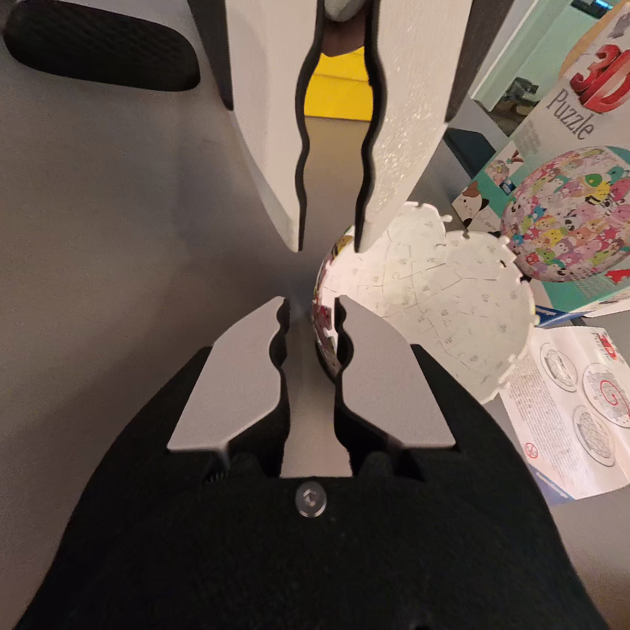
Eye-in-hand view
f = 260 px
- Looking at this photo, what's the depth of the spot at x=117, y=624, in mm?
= 37
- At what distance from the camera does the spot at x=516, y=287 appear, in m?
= 0.161
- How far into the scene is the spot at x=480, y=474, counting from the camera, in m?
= 0.057
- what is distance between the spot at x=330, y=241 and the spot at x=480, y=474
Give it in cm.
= 24.4
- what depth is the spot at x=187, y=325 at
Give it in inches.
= 7.7
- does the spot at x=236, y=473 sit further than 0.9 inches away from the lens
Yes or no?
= yes
